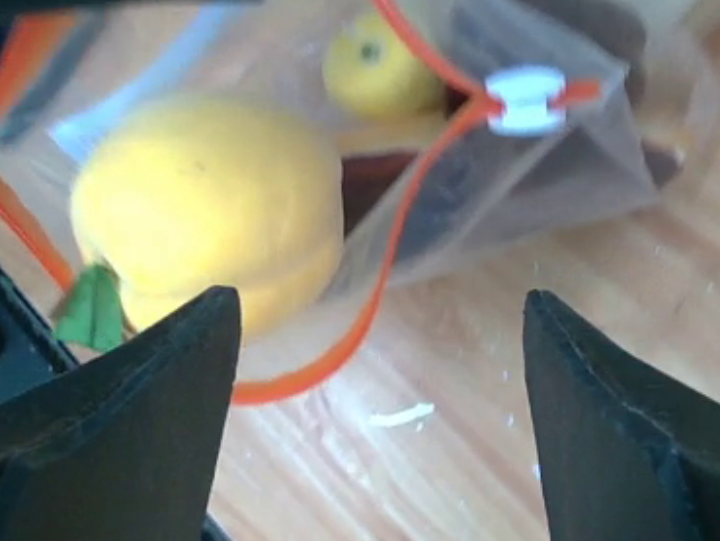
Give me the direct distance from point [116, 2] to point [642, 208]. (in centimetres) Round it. 28 cm
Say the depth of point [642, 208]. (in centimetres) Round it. 36 cm
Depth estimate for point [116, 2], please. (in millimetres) 170 mm
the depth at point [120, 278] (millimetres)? 215 mm
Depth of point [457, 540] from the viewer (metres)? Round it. 0.37 m
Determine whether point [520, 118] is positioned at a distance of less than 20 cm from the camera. yes
